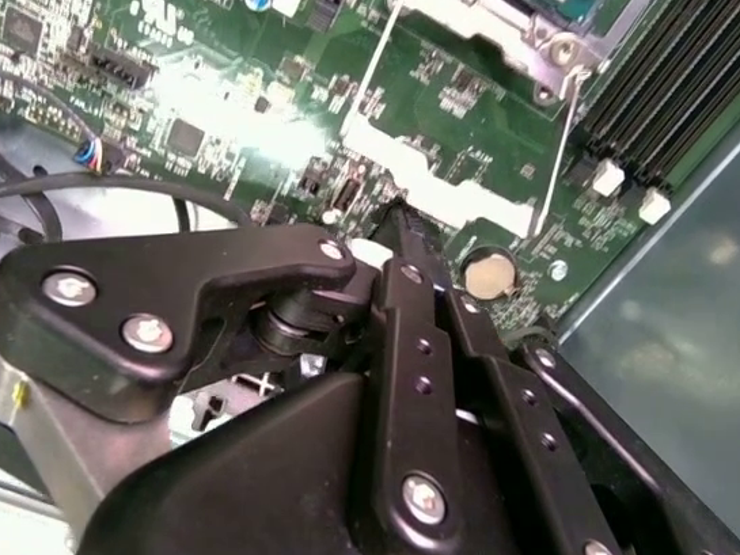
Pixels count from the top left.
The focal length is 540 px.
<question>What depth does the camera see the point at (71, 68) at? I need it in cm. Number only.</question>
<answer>17.8</answer>
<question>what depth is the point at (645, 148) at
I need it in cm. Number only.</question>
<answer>18.4</answer>
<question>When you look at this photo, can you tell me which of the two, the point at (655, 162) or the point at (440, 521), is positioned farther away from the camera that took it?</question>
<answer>point at (655, 162)</answer>
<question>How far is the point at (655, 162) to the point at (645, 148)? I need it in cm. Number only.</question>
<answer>0.7</answer>
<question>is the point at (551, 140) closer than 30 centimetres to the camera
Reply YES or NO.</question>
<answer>YES</answer>
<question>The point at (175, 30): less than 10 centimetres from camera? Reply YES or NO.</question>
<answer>NO</answer>
